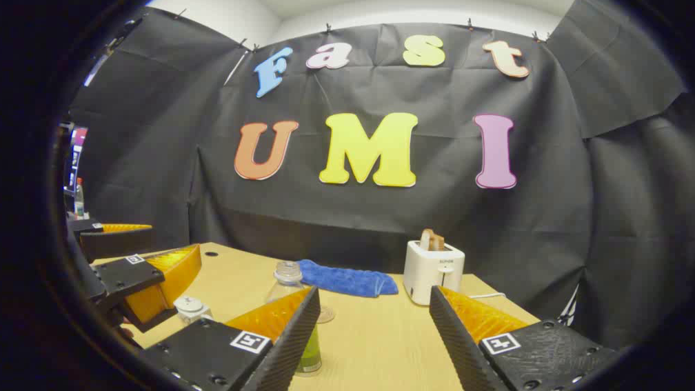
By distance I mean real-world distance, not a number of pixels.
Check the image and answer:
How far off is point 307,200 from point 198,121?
0.957 meters

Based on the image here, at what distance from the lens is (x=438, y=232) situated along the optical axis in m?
0.684

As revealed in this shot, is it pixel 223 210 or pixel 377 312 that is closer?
pixel 377 312

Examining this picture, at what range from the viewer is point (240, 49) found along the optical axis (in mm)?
1196

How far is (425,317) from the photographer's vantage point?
419 mm

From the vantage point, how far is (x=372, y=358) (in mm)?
278

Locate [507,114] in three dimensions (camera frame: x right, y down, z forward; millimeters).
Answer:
(595, -353, 620)

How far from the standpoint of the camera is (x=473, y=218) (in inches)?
25.45

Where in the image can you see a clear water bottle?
[286,282]

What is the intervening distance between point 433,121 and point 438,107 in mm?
76

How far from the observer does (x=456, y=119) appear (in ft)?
2.287

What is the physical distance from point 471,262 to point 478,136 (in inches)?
20.30

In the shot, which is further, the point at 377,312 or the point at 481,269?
the point at 481,269

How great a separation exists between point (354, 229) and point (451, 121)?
0.572 meters

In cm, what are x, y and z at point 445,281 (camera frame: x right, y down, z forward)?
(23.0, 23.7, 45.7)

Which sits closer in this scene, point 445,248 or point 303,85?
point 445,248

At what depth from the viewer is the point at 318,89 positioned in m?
0.915

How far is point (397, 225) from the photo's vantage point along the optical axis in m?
0.721
